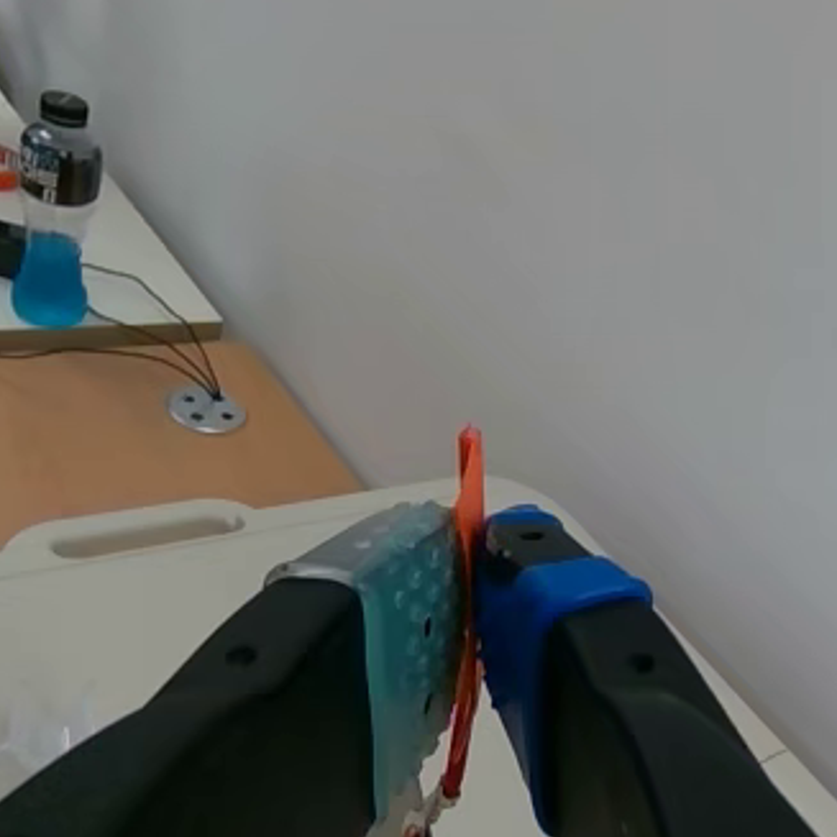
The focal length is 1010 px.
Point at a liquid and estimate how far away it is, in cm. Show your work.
Pixel: (49, 287)
Edges: (51, 234), (51, 326)
Size in the image = 326 - 234 = 92 px
Physical size ≈ 9.1 cm
Distance from the camera = focal length * physical size / size in the image = 1010 * 9.1 / 92 = 99.9 cm
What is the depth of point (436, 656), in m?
0.12
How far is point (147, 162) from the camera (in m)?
1.22
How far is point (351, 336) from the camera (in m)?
0.98
